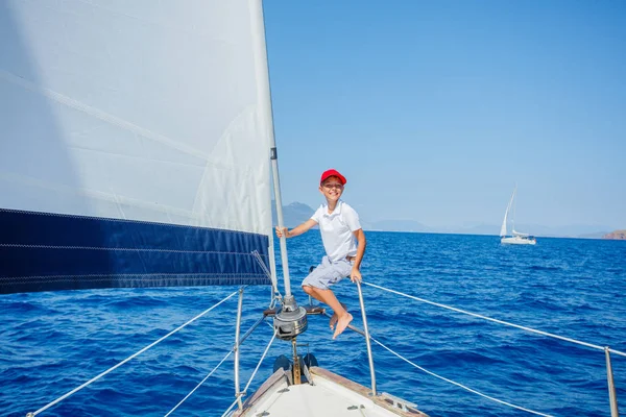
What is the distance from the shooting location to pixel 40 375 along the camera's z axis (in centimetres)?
573

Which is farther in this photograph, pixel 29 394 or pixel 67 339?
pixel 67 339

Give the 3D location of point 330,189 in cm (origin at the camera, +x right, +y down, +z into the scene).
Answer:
(16, -18, 392)

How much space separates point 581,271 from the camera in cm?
2561

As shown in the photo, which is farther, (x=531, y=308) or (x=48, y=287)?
(x=531, y=308)

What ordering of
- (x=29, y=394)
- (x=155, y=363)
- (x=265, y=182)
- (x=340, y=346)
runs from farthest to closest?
(x=340, y=346) > (x=155, y=363) > (x=29, y=394) > (x=265, y=182)

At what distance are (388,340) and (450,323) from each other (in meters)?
2.40

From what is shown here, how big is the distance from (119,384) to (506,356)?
20.5 ft

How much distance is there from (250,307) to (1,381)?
5578 mm

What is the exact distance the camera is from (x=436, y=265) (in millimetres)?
24469

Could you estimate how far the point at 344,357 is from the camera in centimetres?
700

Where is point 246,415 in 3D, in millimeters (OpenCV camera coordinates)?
(-449, 1403, 2893)

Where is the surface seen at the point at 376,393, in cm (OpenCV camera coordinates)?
(48, 140, 322)

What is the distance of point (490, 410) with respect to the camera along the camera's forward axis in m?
5.39

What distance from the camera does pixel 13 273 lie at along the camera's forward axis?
212cm

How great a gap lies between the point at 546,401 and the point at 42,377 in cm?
673

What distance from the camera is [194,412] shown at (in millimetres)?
5082

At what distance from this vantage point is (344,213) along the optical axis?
13.0ft

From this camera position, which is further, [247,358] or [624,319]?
[624,319]

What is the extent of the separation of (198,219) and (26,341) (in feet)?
20.7

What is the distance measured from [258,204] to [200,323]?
653 cm

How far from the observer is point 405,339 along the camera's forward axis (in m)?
8.20

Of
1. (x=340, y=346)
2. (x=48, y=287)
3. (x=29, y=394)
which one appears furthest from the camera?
(x=340, y=346)
